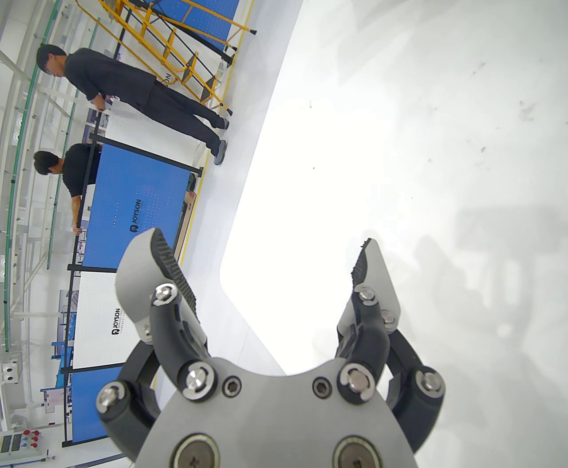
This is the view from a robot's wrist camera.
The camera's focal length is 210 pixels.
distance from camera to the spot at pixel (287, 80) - 0.40 meters.
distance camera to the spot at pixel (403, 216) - 0.21 meters.
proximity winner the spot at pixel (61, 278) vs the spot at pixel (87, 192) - The spot at pixel (87, 192).
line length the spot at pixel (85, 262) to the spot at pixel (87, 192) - 0.76 meters.
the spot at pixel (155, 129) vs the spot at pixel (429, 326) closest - The spot at pixel (429, 326).
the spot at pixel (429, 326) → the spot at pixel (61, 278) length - 5.69 meters.
